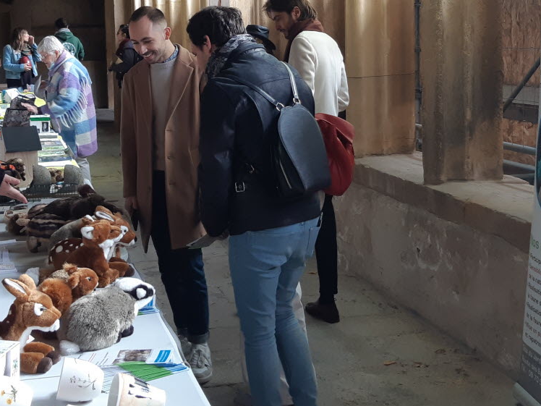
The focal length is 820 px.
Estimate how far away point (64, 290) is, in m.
1.984
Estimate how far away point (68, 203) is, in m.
2.830
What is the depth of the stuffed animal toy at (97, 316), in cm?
181.0
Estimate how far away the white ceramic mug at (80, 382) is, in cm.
152.9
